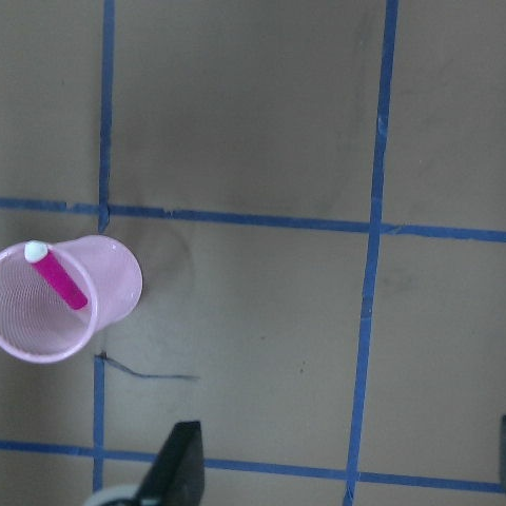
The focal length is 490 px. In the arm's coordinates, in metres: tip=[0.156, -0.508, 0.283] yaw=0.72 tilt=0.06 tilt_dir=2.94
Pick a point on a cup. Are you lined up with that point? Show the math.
Cup: at (27, 318)
Going straight down, the gripper lands at: (337, 295)
Error right in the image ≈ -0.251 m
Error up in the image ≈ -0.004 m
Image right, in the arm's axes = (cos(yaw), sin(yaw)) = (cos(0.72), sin(0.72)) = (0.752, 0.659)
Image up, in the arm's axes = (-sin(yaw), cos(yaw)) = (-0.659, 0.752)
Move = error right · image right + error up · image up = -0.251 · (0.752, 0.659) + (-0.004) · (-0.659, 0.752) = (-0.186, -0.168) m
Target = tip + move = (0.156, -0.508) + (-0.186, -0.168) = (-0.030, -0.676) m
Distance to move = √((-0.186)² + (-0.168)²) = 0.251 m
Lined up (within 0.02 m)? 0.251 ≥ 0.02, so no
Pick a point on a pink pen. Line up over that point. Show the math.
Pink pen: at (41, 258)
Going straight down, the gripper lands at: (337, 295)
Error right in the image ≈ -0.202 m
Error up in the image ≈ 0.048 m
Image right, in the arm's axes = (cos(yaw), sin(yaw)) = (cos(0.72), sin(0.72)) = (0.752, 0.659)
Image up, in the arm's axes = (-sin(yaw), cos(yaw)) = (-0.659, 0.752)
Move = error right · image right + error up · image up = -0.202 · (0.752, 0.659) + 0.048 · (-0.659, 0.752) = (-0.184, -0.097) m
Target = tip + move = (0.156, -0.508) + (-0.184, -0.097) = (-0.028, -0.605) m
Distance to move = √((-0.184)² + (-0.097)²) = 0.208 m
Lined up before the move (within 0.02 m)? 0.208 ≥ 0.02, so no
